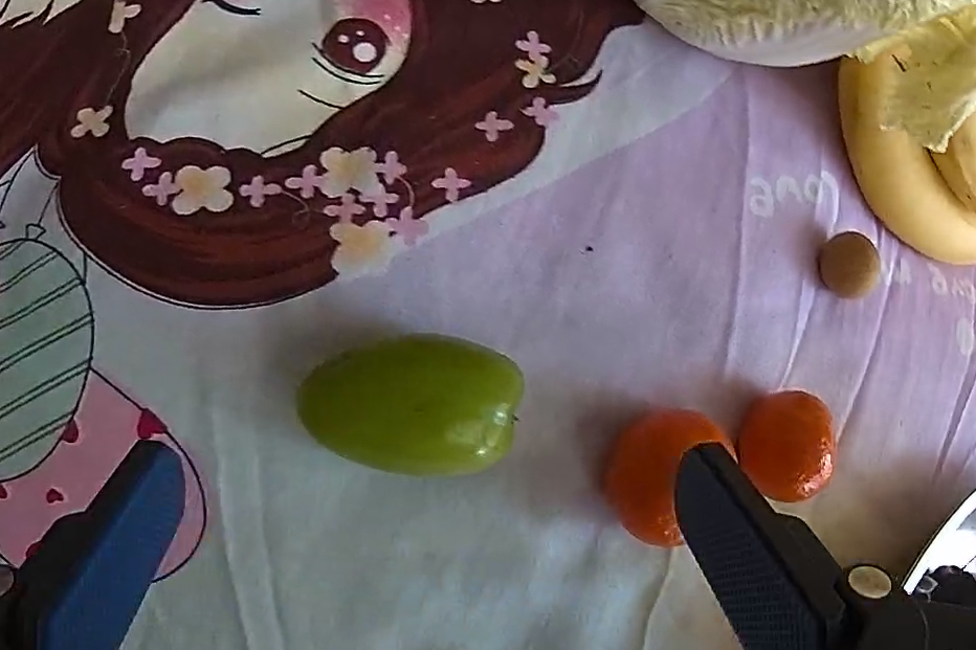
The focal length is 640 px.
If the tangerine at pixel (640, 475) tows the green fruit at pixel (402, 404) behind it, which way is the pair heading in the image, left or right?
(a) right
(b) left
a
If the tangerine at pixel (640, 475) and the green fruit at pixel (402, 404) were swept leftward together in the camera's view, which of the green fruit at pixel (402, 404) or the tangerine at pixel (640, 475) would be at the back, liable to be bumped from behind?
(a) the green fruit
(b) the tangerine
b
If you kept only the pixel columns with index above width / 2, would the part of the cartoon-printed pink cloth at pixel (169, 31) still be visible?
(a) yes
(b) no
b
